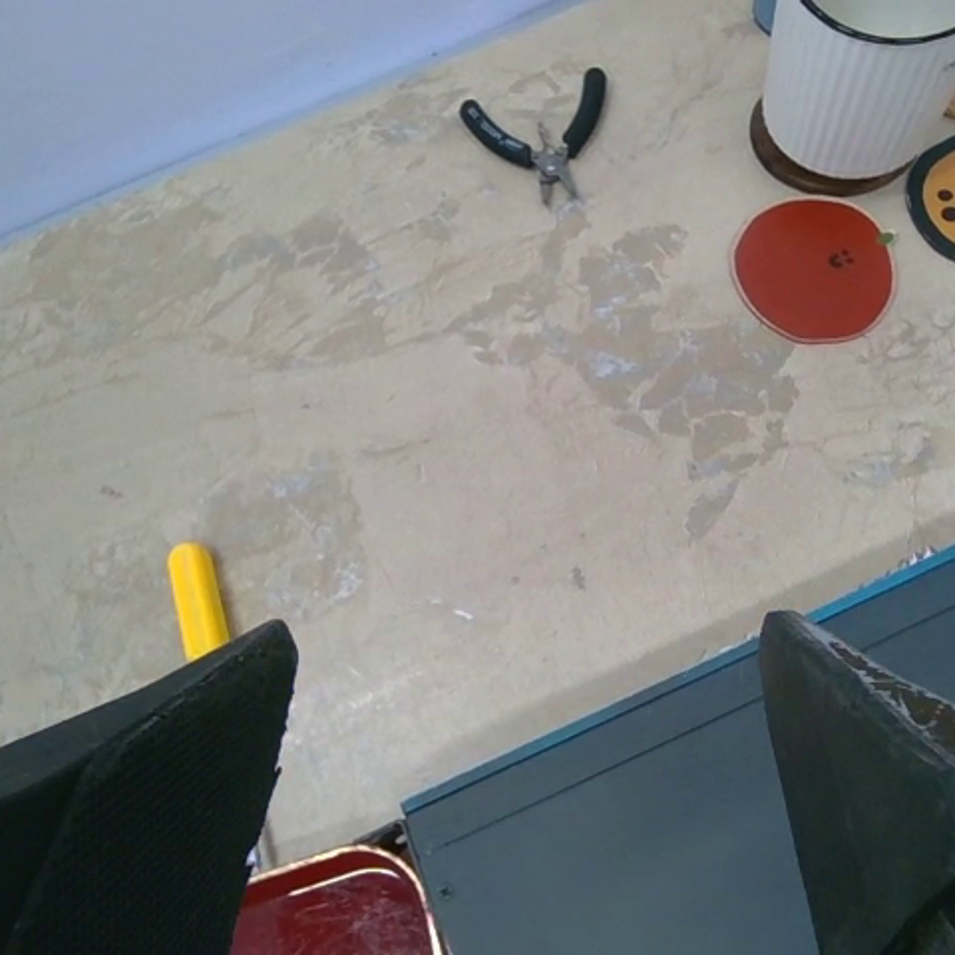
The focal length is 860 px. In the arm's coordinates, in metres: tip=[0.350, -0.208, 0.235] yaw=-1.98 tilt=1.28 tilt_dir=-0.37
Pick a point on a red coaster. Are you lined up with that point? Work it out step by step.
Red coaster: pixel (814, 257)
Where the gripper would land if it went straight down: (610, 765)
Error right in the image ≈ 0.105 m
Error up in the image ≈ 0.248 m
Image right, in the arm's axes = (cos(yaw), sin(yaw)) = (cos(-1.98), sin(-1.98)) = (-0.398, -0.917)
Image up, in the arm's axes = (-sin(yaw), cos(yaw)) = (0.917, -0.398)
Move = error right × image right + error up × image up = 0.105 × (-0.398, -0.917) + 0.248 × (0.917, -0.398) = (0.186, -0.195) m
Goal = tip + move = (0.350, -0.208) + (0.186, -0.195) = (0.536, -0.403) m
Distance to move = √(0.186² + (-0.195)²) = 0.269 m
Lined up (within 0.02 m)? 0.269 ≥ 0.02, so no
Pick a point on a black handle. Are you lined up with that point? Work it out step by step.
Black handle: pixel (504, 144)
Where the gripper would land if it went straight down: (610, 765)
Error right in the image ≈ -0.055 m
Error up in the image ≈ 0.329 m
Image right, in the arm's axes = (cos(yaw), sin(yaw)) = (cos(-1.98), sin(-1.98)) = (-0.398, -0.917)
Image up, in the arm's axes = (-sin(yaw), cos(yaw)) = (0.917, -0.398)
Move = error right × image right + error up × image up = -0.055 × (-0.398, -0.917) + 0.329 × (0.917, -0.398) = (0.324, -0.081) m
Goal = tip + move = (0.350, -0.208) + (0.324, -0.081) = (0.674, -0.289) m
Distance to move = √(0.324² + (-0.081)²) = 0.334 m
Lined up (within 0.02 m)? 0.334 ≥ 0.02, so no
